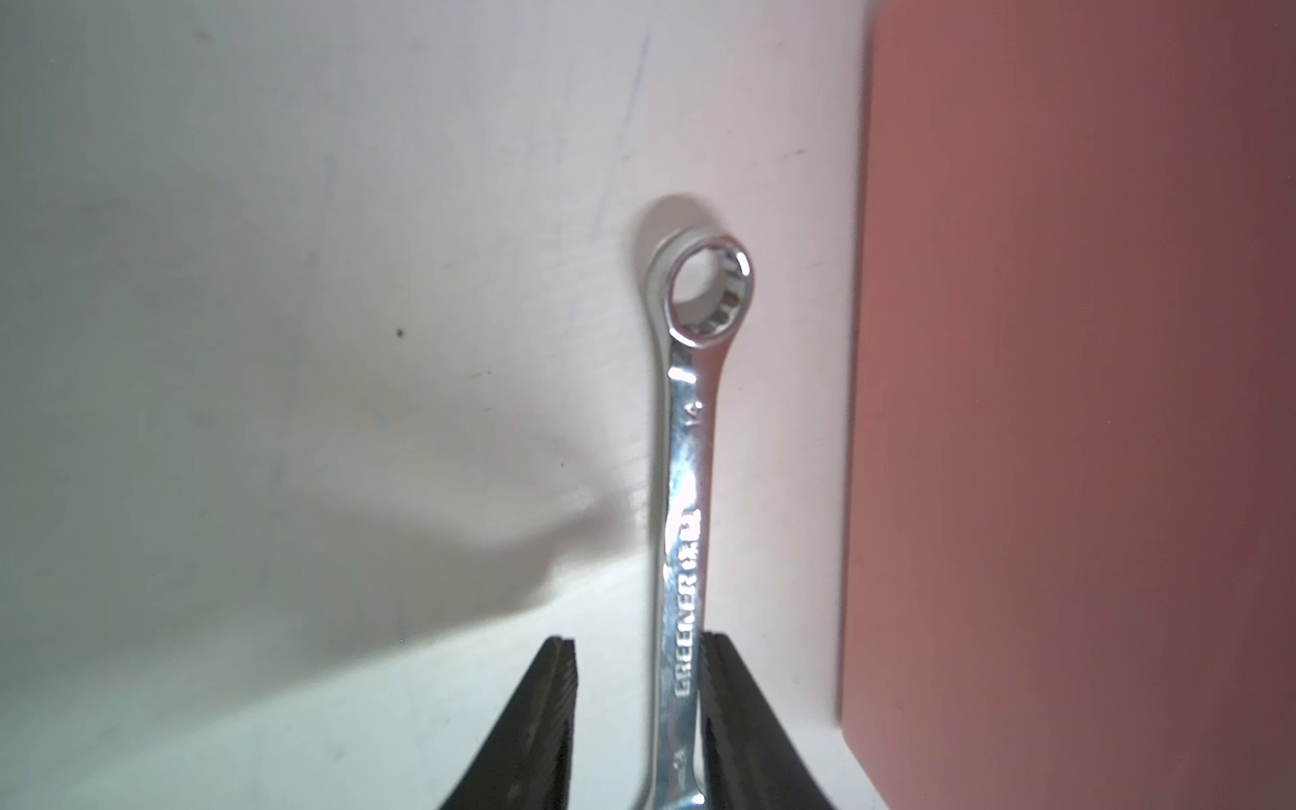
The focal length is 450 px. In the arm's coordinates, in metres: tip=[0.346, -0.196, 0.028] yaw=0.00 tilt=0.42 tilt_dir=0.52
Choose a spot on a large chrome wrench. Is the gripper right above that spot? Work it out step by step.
Large chrome wrench: at (695, 344)
Spot straight below the gripper: (617, 605)
Gap right in the image ≈ 0.016 m
Gap up in the image ≈ 0.059 m
Image right, in the arm's axes = (cos(yaw), sin(yaw)) = (cos(0.00), sin(0.00)) = (1.000, 0.000)
Image up, in the arm's axes = (-sin(yaw), cos(yaw)) = (0.000, 1.000)
Move = gap right × image right + gap up × image up = 0.016 × (1.000, 0.000) + 0.059 × (0.000, 1.000) = (0.016, 0.059) m
Goal = tip + move = (0.346, -0.196) + (0.016, 0.059) = (0.362, -0.137) m
Distance to move = √(0.016² + 0.059²) = 0.061 m
Lined up (within 0.02 m)? 0.061 ≥ 0.02, so no
